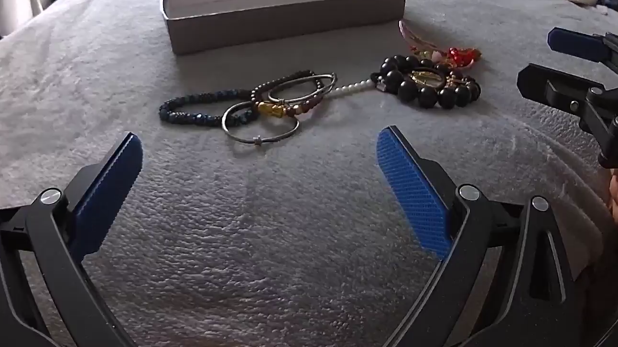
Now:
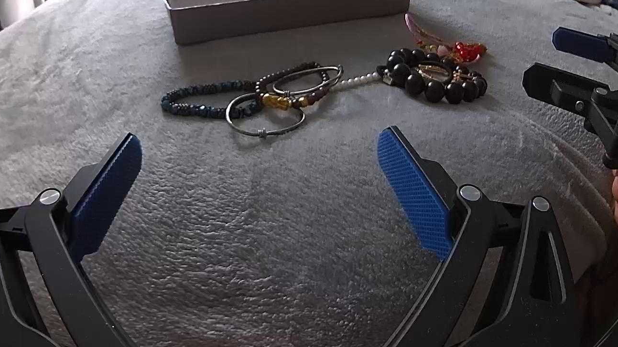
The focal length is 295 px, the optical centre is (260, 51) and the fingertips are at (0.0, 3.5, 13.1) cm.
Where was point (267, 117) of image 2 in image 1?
[263, 125]
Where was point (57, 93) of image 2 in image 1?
[56, 101]
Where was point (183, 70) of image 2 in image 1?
[180, 80]
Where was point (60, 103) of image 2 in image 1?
[60, 111]
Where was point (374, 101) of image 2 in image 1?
[367, 108]
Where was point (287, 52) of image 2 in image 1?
[282, 61]
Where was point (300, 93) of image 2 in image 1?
[295, 101]
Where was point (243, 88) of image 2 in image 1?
[238, 97]
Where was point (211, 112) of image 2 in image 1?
[208, 121]
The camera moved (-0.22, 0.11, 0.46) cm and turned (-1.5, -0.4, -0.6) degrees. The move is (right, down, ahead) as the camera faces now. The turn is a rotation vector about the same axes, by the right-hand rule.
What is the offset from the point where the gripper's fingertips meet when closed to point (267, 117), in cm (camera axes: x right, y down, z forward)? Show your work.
Same point in image 1: (263, 125)
Lens distortion: small
With the camera's turn undone = (263, 125) rotated by (1.5, 0.4, 0.6) degrees = (264, 117)
Shift in x = 264 − 267 = -3 px, too small to triangulate
Depth by eye ≈ 17.4 cm
Right of the camera = (x − centre x) × depth / focal length = (267 − 260) × 17.4 / 295 = 0.4 cm
Down from the camera = (y − centre y) × depth / focal length = (117 − 51) × 17.4 / 295 = 3.9 cm
From the fingertips = (right, down, depth) − fingertips = (0.4, 3.9, 17.4) − (0.0, 3.5, 13.1) = (0.4, 0.4, 4.3) cm
Would the fingertips close on that exact spot? no
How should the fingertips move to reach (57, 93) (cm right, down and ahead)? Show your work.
Same point in image 1: (56, 101)
Lens distortion: too large to triangulate
Depth by eye ≈ 20.9 cm
Right of the camera ≈ -17.6 cm
Down from the camera ≈ 3.6 cm
From the fingertips = (right, down, depth) − fingertips = (-17.6, 3.6, 20.9) − (0.0, 3.5, 13.1) = (-17.6, 0.1, 7.8) cm
Would the fingertips close on that exact spot? no
